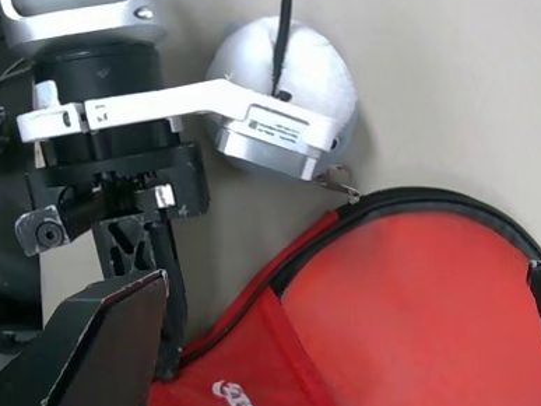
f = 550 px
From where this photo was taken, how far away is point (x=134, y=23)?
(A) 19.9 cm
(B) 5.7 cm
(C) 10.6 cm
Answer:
A
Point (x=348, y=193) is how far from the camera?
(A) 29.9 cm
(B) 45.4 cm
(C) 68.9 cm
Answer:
A
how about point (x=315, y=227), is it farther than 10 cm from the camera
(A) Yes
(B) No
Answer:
A
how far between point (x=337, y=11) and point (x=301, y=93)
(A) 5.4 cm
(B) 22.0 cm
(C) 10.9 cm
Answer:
C
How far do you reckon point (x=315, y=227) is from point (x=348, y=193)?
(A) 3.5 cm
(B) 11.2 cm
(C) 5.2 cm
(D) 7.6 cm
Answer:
A
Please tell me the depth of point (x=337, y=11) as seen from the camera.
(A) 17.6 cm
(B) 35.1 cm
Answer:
B
